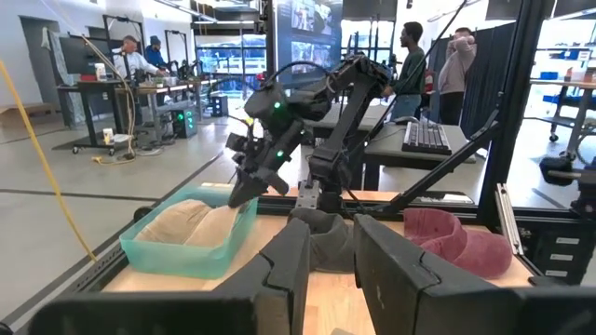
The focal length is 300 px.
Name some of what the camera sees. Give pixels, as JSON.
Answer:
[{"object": "table", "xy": [447, 140]}]

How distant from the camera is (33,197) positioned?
2765 mm

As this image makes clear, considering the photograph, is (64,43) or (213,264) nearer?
(213,264)

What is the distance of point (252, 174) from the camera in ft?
1.796

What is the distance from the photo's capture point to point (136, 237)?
515 mm

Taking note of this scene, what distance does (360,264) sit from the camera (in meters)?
0.096

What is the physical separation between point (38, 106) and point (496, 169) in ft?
21.234

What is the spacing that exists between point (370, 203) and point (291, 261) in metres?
0.689

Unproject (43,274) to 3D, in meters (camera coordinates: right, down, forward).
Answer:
(-1.517, 0.616, 1.759)

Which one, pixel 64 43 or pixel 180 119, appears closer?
pixel 64 43

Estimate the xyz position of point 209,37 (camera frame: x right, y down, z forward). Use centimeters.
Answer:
(-159.1, -233.9, 527.2)

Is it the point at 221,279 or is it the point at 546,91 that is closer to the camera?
the point at 221,279

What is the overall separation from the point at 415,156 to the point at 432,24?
4.477m

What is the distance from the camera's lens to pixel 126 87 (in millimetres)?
4012

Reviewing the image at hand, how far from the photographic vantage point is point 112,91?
403.5cm

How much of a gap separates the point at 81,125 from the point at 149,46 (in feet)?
5.338

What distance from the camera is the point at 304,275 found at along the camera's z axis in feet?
0.278

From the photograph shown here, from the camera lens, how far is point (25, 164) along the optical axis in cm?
366.9
